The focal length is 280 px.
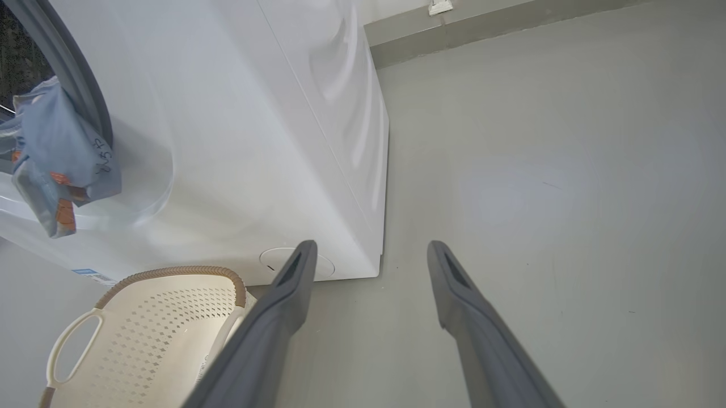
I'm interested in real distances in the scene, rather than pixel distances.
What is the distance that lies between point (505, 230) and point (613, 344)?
0.587 feet

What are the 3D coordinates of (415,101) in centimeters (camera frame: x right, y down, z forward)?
(13.1, -25.1, 69.2)

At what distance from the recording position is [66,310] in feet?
1.983

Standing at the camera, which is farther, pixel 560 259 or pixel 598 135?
pixel 598 135

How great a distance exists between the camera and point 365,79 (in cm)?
47.6

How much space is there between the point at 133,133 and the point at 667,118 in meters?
0.744

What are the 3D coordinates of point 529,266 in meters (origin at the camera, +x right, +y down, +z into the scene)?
(0.226, 0.088, 0.373)

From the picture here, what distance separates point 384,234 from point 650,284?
350mm

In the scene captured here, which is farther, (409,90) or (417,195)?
(409,90)

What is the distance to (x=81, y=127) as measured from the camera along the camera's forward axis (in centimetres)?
23.4

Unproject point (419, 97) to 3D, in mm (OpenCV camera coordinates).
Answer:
(142, -263, 696)

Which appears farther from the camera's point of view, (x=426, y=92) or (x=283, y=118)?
(x=426, y=92)

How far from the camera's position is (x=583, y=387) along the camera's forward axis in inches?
11.12

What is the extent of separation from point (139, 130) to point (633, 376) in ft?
1.802

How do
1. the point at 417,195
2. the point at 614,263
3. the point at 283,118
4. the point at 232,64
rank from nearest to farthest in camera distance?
the point at 232,64, the point at 283,118, the point at 614,263, the point at 417,195

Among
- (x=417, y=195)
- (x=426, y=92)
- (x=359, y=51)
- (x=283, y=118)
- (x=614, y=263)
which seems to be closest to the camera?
(x=283, y=118)

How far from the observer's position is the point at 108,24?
0.175 metres

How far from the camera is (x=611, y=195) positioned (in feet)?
1.282

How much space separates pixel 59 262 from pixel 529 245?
31.16 inches

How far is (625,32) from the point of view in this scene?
1.949 feet

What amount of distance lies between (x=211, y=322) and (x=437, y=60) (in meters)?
0.835

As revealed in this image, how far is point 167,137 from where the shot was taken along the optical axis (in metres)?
0.238

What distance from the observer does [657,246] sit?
333 millimetres
